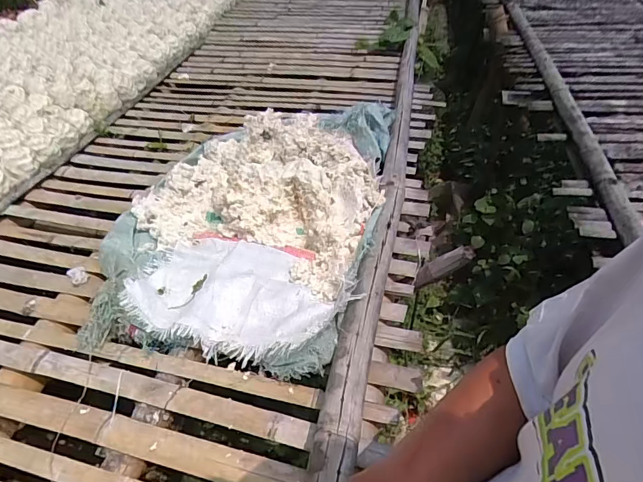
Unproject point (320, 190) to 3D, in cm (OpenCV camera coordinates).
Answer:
(-0.3, -10.7, 89.2)

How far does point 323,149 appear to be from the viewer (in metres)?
1.03

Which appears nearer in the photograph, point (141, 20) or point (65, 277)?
point (65, 277)

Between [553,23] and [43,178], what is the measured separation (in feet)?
8.10

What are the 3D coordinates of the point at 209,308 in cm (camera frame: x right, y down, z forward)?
(-20.1, 12.1, 75.3)

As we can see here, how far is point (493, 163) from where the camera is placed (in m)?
2.13

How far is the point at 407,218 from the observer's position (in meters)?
0.95

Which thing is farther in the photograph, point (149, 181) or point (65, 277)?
point (149, 181)

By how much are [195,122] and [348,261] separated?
0.86 m

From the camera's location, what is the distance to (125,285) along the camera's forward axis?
0.74m

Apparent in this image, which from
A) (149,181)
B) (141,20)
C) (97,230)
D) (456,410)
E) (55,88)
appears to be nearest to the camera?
(456,410)

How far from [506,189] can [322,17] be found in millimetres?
1313

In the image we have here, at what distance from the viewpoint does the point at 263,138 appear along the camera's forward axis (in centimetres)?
103.7

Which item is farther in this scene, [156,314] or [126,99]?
[126,99]

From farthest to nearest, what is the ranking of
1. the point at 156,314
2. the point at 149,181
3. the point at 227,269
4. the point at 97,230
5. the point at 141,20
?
1. the point at 141,20
2. the point at 149,181
3. the point at 97,230
4. the point at 227,269
5. the point at 156,314

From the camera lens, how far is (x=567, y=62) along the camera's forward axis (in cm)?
178.7

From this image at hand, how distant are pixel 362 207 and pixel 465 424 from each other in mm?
549

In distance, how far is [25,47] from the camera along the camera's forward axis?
1.76 metres

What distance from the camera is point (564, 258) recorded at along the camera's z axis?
1706 mm

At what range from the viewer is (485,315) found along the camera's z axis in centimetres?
168.9

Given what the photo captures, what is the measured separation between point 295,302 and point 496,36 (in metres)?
1.97

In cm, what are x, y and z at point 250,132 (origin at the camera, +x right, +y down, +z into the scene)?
(-17.5, -26.6, 103.7)

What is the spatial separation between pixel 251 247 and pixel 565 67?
1.60m
